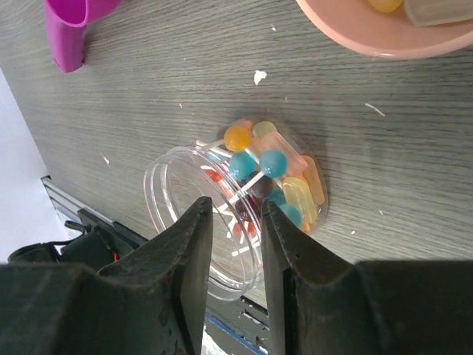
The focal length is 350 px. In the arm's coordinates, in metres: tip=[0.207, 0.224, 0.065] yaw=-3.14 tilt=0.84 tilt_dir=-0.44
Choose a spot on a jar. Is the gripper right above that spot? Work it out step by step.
Jar: at (248, 164)
Going straight down, the gripper lands at: (291, 174)
Offset right in the picture ≈ -0.022 m
Offset up in the picture ≈ 0.000 m
Picture right, in the arm's axes = (cos(yaw), sin(yaw)) = (cos(-3.14), sin(-3.14)) = (-1.000, -0.002)
Picture up, in the arm's axes = (-sin(yaw), cos(yaw)) = (0.002, -1.000)
Move = offset right × picture right + offset up × picture up = -0.022 × (-1.000, -0.002) + 0.000 × (0.002, -1.000) = (0.022, 0.000) m
Target = tip + move = (0.207, 0.224) + (0.022, 0.000) = (0.229, 0.224) m
Distance to move = √(0.022² + 0.000²) = 0.022 m
Lined up (within 0.02 m)? 0.022 ≥ 0.02, so no
